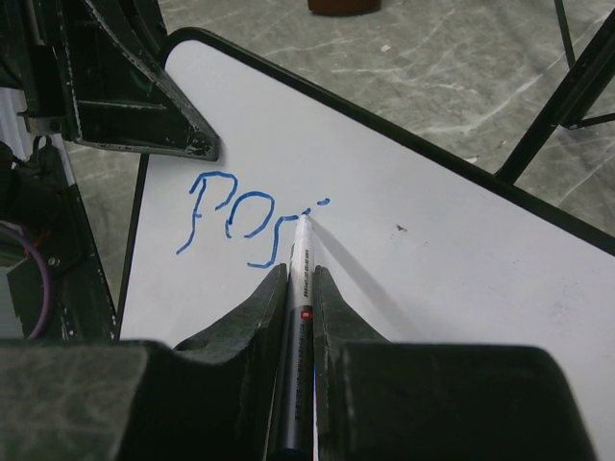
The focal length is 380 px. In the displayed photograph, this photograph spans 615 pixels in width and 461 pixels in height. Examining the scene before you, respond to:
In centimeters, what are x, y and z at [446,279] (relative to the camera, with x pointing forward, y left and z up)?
(17.6, -6.2, -2.4)

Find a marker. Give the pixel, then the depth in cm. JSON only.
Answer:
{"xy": [303, 252], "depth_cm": 15.3}

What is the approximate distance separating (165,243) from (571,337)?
8.99 inches

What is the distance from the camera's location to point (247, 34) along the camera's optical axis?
51.2cm

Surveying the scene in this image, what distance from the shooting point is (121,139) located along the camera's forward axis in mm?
215

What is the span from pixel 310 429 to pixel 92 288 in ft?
1.47

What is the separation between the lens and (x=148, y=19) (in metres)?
0.21

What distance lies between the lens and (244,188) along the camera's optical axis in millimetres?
207

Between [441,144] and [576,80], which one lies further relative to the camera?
[441,144]

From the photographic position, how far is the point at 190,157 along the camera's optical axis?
0.671 ft

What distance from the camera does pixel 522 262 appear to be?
161 millimetres

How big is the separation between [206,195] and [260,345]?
154 mm

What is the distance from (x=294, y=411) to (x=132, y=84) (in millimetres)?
190

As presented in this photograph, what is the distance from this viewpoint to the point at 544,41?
400 millimetres

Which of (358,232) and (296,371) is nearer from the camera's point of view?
(296,371)

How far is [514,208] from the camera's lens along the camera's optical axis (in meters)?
0.16

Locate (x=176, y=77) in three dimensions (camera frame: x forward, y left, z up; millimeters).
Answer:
(200, 74, 81)

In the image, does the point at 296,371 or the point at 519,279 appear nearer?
the point at 296,371
